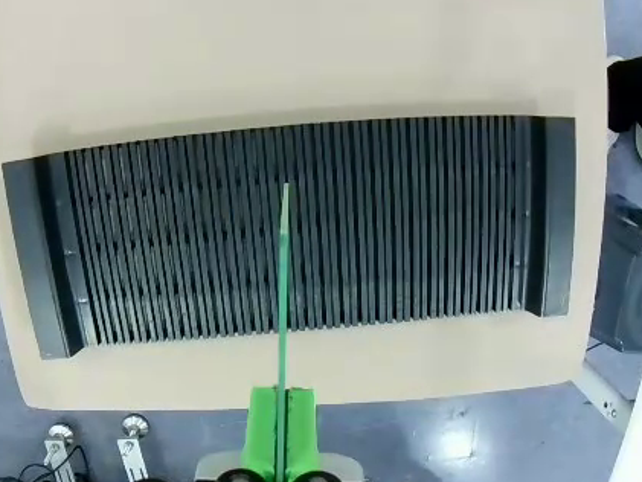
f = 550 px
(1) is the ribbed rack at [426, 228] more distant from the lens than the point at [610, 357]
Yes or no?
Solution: No.
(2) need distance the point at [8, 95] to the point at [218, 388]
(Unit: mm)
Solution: About 341 millimeters.
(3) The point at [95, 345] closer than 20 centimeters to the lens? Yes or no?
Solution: No.
